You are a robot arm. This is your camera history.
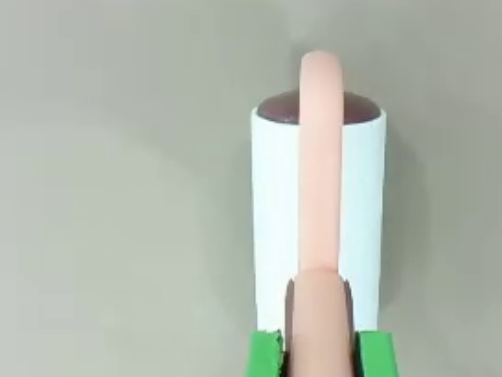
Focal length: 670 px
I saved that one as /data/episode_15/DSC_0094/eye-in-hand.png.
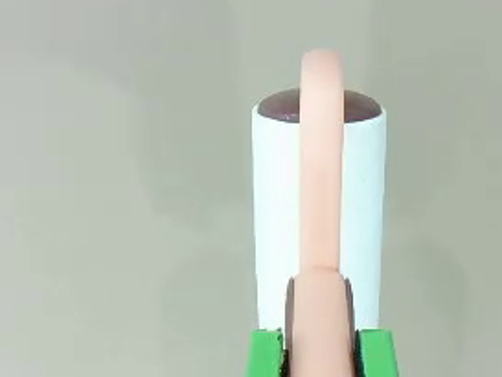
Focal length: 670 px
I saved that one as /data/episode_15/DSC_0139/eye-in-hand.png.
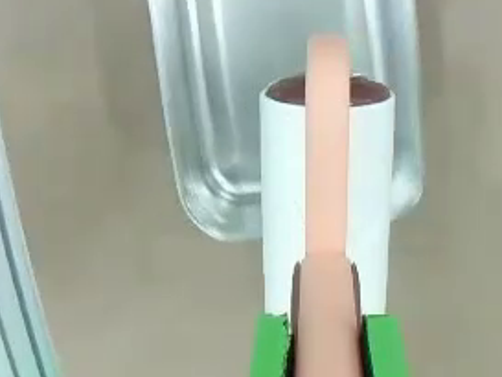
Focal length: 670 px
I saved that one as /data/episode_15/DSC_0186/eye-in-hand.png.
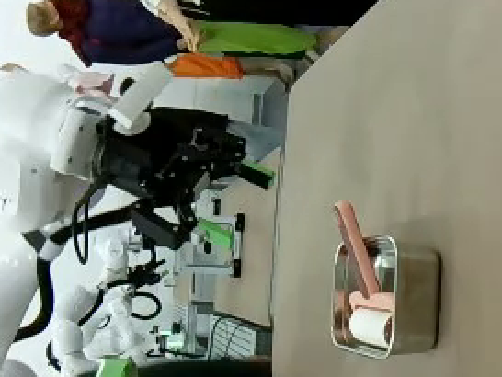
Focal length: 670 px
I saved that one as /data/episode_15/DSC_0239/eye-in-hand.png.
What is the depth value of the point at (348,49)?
roughly 1.019 metres
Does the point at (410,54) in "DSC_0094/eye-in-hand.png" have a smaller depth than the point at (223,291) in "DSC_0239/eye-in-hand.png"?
yes
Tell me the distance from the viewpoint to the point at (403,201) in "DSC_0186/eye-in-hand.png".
roughly 0.336 metres
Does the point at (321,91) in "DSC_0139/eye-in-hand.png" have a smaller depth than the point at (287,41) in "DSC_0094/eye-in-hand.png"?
yes
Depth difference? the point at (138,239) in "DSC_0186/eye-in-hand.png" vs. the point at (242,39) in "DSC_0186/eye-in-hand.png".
roughly 0.059 metres
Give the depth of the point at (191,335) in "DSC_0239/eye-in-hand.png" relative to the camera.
roughly 4.157 metres
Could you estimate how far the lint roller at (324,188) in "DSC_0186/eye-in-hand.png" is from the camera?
roughly 0.165 metres
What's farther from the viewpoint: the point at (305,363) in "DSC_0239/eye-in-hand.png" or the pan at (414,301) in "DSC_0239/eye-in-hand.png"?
the point at (305,363) in "DSC_0239/eye-in-hand.png"
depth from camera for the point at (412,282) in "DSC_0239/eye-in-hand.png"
roughly 0.634 metres
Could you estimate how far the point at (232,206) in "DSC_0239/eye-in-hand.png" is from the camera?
roughly 2.947 metres
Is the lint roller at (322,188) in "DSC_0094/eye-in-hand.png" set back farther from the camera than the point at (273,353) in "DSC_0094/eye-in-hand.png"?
yes
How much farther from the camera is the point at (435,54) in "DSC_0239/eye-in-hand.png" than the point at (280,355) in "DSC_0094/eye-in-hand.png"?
0.590 metres
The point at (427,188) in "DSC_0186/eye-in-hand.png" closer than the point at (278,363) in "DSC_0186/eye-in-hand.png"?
no
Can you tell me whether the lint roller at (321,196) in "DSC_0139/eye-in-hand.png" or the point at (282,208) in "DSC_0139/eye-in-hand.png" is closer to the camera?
the lint roller at (321,196) in "DSC_0139/eye-in-hand.png"
